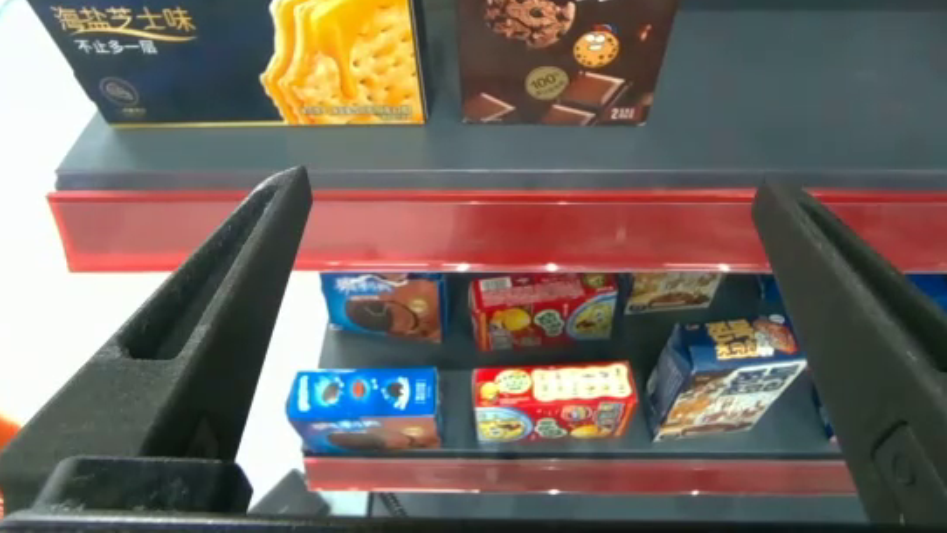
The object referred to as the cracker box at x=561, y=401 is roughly 15.0 cm long.
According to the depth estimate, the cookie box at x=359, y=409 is 53.1 cm from the camera.
